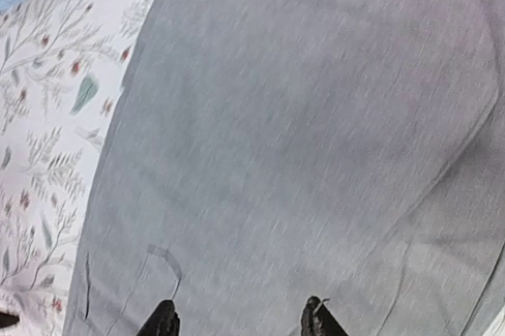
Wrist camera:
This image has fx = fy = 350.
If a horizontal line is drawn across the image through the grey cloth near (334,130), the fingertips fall below it.
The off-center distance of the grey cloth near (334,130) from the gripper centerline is 44 mm right.
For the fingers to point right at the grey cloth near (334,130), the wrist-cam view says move up.
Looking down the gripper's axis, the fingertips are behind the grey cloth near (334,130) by 77 mm.
